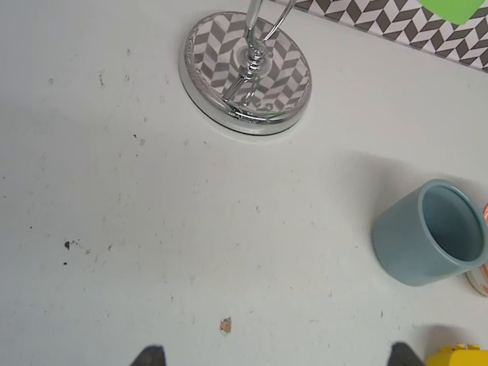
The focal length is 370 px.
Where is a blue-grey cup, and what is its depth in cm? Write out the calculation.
Location: (414, 225)
Edge pixels: (385, 269), (476, 208)
Span in the image = √((476 − 385)² + (269 − 208)²) = 110 px
Real span ≈ 9.7 cm
Distance = focal length × real span / span in the image = 370 × 9.7 / 110 = 32.6 cm
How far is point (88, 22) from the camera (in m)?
0.375
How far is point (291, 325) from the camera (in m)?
0.301
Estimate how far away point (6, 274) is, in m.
0.252
